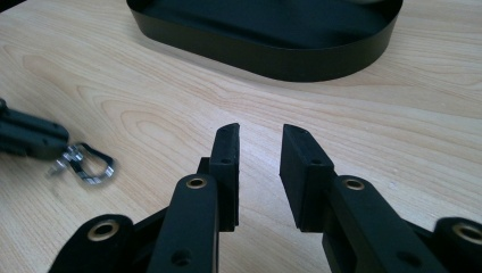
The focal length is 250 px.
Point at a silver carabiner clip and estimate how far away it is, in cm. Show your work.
Pixel: (73, 156)
Edge pixels: (61, 158), (114, 169)
Apparent size = sqrt((114 - 61)^2 + (169 - 158)^2) = 54 px
Real size: about 3.7 cm
Distance = focal length * real size / apparent size = 250 * 3.7 / 54 = 17.1 cm
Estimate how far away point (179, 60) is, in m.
0.24
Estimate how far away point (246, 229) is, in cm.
13.5
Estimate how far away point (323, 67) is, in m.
0.19
